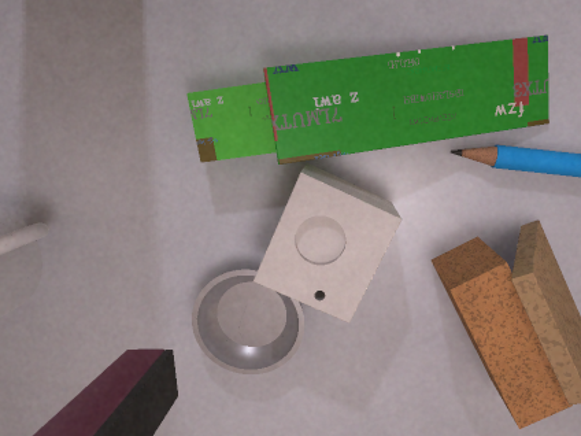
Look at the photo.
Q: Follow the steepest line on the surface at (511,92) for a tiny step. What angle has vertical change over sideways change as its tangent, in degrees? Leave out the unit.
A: 14
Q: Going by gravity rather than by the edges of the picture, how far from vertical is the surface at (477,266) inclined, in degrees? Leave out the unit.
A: 0
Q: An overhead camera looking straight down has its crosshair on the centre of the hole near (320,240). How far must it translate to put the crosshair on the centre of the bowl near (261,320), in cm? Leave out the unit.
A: 9.1
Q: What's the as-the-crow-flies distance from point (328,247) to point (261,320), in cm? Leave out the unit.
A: 10.4
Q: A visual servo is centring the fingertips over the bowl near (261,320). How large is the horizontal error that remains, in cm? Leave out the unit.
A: 12.2
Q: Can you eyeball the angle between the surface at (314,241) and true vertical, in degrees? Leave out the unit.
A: 90
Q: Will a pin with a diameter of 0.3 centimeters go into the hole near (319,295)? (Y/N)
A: Y
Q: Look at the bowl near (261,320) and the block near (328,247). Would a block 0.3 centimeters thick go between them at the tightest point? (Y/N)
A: Y
